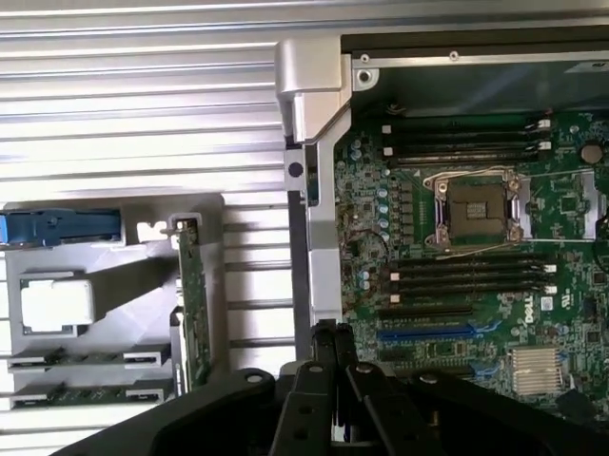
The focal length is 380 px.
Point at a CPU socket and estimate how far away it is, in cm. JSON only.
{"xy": [477, 201], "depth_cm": 35.8}
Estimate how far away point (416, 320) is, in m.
0.361
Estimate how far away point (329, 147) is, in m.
0.224
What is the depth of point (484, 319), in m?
0.363
